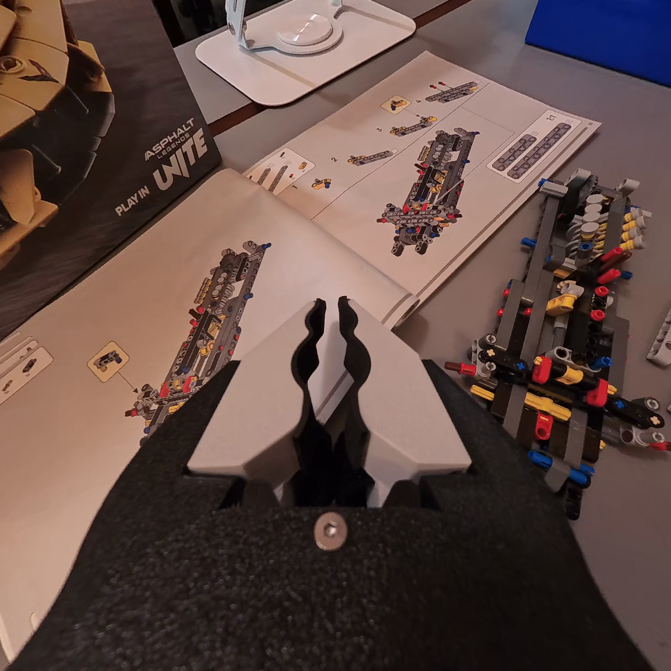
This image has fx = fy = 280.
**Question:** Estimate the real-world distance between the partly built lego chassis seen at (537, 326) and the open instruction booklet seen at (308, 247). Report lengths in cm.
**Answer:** approximately 15.5 cm

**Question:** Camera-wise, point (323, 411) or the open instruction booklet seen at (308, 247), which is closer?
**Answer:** point (323, 411)

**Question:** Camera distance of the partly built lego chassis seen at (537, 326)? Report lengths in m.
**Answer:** approximately 0.174 m

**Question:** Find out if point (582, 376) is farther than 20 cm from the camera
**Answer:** nope

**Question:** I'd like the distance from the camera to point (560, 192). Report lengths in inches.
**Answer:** approximately 8.1 in

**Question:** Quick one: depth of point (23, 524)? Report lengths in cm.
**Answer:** approximately 15.3 cm

